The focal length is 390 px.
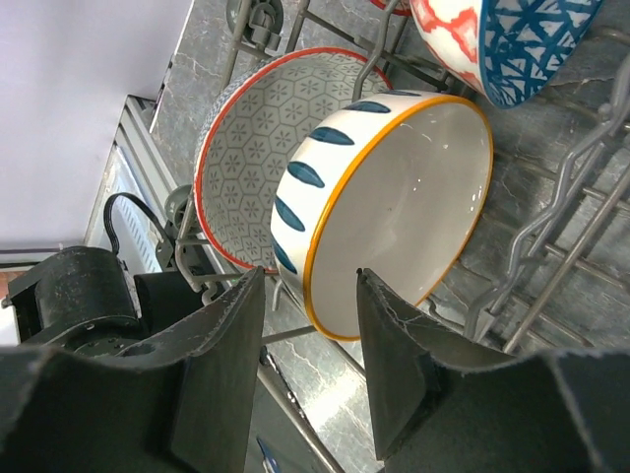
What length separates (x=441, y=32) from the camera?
0.119 meters

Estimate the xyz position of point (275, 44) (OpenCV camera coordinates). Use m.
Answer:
(-0.021, -0.102, 0.203)

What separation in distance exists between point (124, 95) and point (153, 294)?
33.1cm

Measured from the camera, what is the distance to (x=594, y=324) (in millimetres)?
168

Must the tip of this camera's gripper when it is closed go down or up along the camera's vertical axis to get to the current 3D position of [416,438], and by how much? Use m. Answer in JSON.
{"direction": "down", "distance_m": 0.018}

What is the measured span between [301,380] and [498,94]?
238mm

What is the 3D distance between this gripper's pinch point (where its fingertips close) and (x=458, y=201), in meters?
0.090

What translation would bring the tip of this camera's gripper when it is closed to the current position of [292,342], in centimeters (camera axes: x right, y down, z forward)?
(-1.6, 6.5, 15.3)

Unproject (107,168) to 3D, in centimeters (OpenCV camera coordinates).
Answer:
(-30.7, -10.3, 56.5)

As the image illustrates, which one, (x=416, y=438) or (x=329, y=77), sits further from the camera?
(x=329, y=77)

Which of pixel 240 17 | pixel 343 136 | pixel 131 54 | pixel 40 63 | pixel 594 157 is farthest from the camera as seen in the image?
pixel 131 54

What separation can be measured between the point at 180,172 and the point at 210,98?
0.091 meters

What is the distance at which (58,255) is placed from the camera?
286 millimetres

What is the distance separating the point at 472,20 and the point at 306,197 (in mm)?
70

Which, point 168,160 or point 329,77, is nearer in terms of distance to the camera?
point 329,77

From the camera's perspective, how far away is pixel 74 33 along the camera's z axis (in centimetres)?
43.4

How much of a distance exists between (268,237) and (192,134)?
24.3 cm

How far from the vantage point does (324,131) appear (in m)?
0.137

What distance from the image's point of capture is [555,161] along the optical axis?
0.177 m

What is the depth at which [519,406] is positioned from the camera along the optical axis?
3.7 centimetres

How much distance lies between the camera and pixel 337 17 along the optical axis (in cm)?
26.5

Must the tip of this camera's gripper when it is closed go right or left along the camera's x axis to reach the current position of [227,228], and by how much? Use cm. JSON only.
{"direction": "left", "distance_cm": 4.2}

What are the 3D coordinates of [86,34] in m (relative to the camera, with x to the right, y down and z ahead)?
(-0.266, -0.236, 0.442)

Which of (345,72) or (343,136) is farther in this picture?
(345,72)

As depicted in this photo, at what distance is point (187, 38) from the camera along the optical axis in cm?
40.7

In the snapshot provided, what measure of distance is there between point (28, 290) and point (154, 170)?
0.222m

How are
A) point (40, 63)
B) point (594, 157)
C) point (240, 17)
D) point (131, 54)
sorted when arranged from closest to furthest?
point (594, 157) < point (240, 17) < point (40, 63) < point (131, 54)
